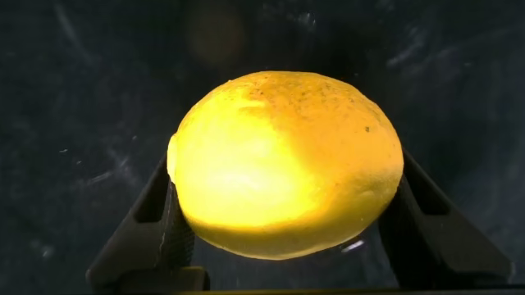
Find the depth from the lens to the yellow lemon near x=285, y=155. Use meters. Maybe 0.065 m.
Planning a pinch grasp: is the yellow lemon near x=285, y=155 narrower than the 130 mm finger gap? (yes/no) Yes
